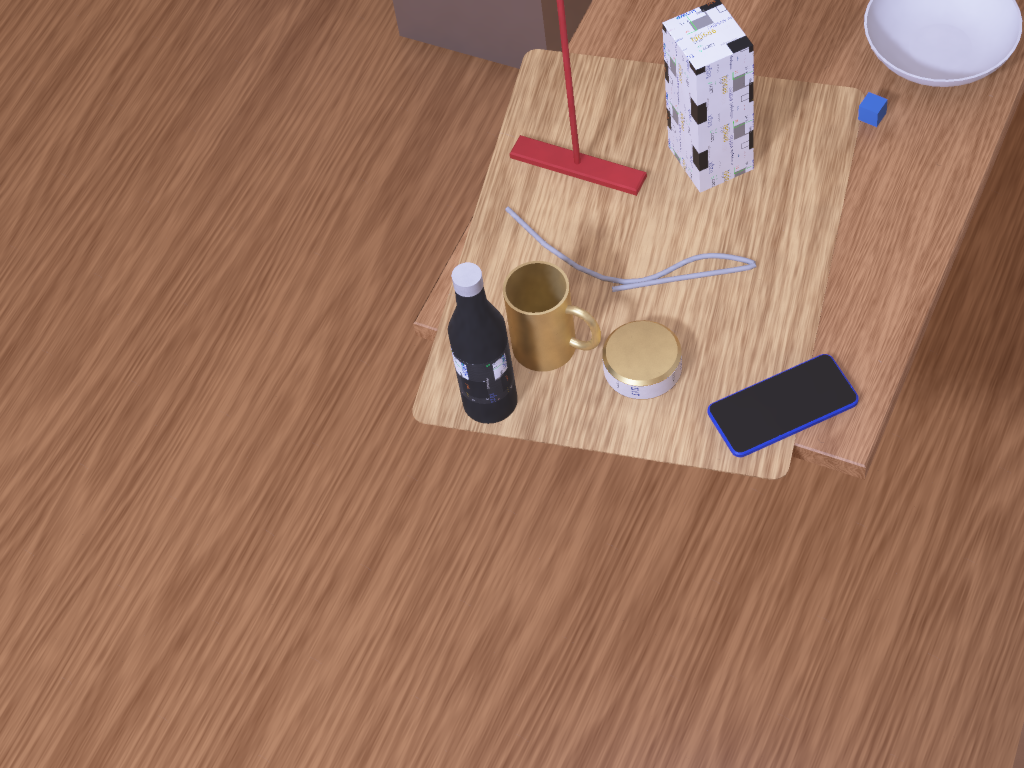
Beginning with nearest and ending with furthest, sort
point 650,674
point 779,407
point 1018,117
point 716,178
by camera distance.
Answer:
1. point 779,407
2. point 716,178
3. point 650,674
4. point 1018,117

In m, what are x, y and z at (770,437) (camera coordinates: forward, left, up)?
(2.288, -0.272, -0.056)

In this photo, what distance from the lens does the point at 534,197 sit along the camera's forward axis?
98.54 inches

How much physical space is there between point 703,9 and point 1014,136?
1.143 m

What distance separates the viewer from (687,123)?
95.17 inches

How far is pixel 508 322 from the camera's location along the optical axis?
233.4 centimetres

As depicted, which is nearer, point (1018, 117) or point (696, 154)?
point (696, 154)

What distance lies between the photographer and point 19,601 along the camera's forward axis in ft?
10.034

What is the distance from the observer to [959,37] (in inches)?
101.28

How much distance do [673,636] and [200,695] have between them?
0.646 metres

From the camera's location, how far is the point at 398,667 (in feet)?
9.669

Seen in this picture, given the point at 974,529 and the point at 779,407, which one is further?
the point at 974,529

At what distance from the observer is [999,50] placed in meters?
2.539

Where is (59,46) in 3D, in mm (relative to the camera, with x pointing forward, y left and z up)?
(3637, 756, 564)

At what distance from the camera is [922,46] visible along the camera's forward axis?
8.432ft

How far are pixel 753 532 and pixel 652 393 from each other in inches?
28.96

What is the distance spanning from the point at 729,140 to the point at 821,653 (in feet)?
2.638
